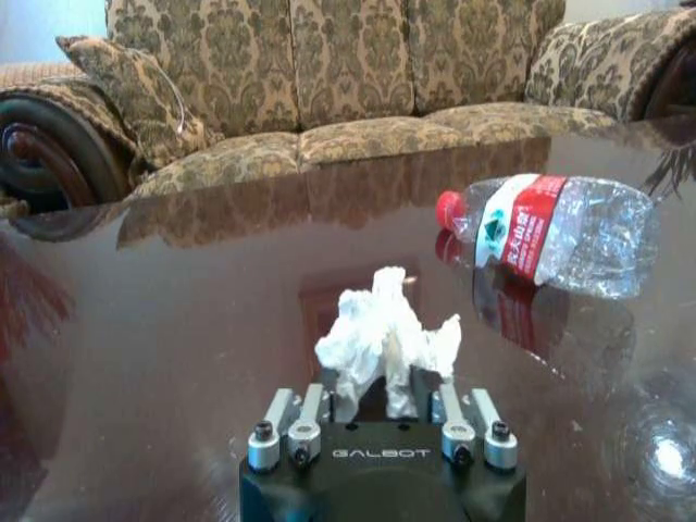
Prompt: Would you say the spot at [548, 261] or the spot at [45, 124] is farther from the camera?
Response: spot at [45, 124]

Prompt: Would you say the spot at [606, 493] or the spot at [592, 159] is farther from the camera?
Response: spot at [592, 159]

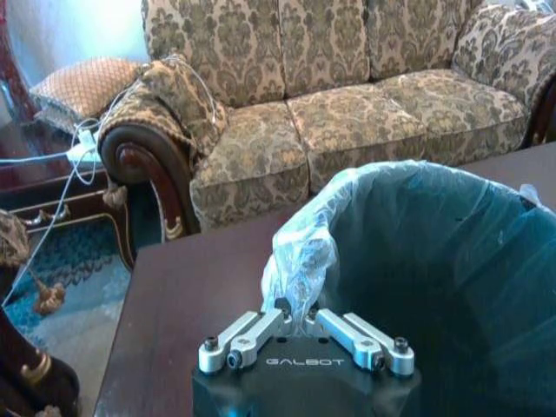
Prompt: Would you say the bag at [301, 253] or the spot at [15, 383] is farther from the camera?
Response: spot at [15, 383]

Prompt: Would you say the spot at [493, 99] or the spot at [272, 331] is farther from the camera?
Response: spot at [493, 99]

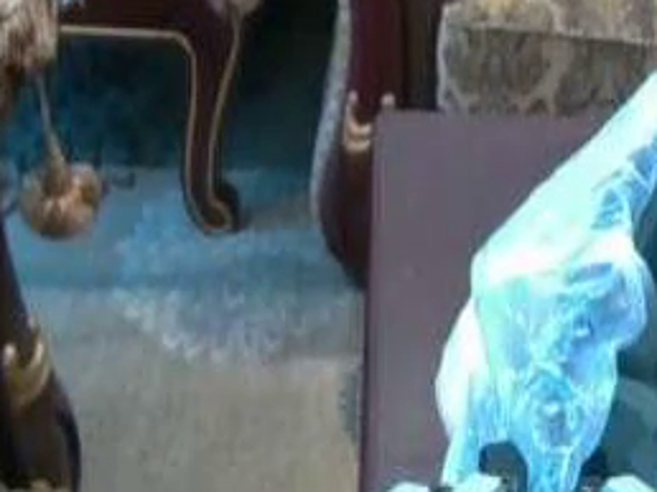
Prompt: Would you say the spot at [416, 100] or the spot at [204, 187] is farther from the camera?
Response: spot at [204, 187]

